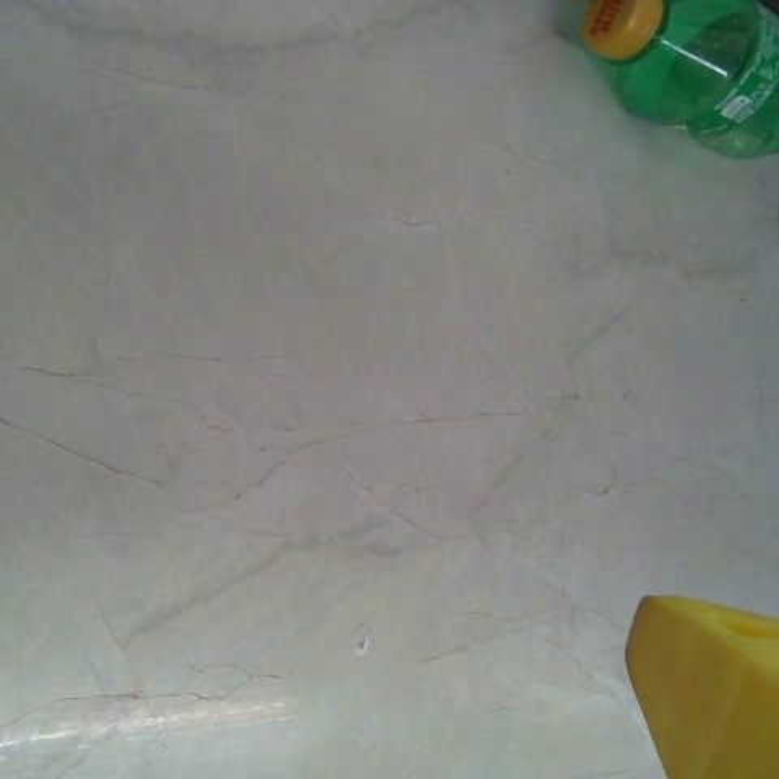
Tell me how much farther the gripper must advance to line up with the orange-yellow cap.
approximately 0.247 m
Vertical offset of the orange-yellow cap w.r.t. gripper axis, gripper frame.
0.094 m up
sideways and vertical correction to aim the gripper at the green bottle?
0.187 m to the right, 0.077 m up
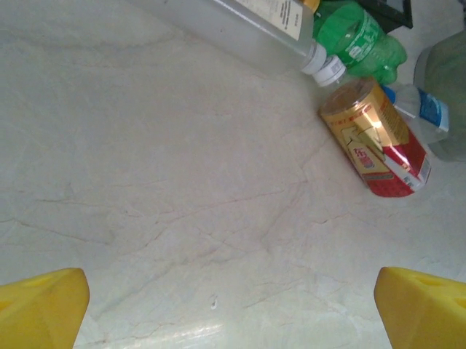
Tell me how much farther the gripper must advance to line up with the bottle at 267,33.
approximately 0.188 m
Vertical offset of the bottle at 267,33 w.r.t. gripper axis, gripper frame.
0.075 m up
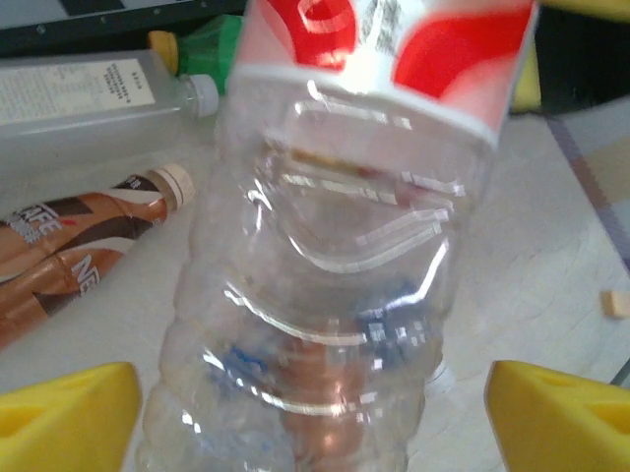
Tell me how much farther the gripper must advance to line up with the green bottle.
approximately 0.251 m
Vertical offset of the green bottle w.r.t. gripper axis, gripper frame.
0.071 m up
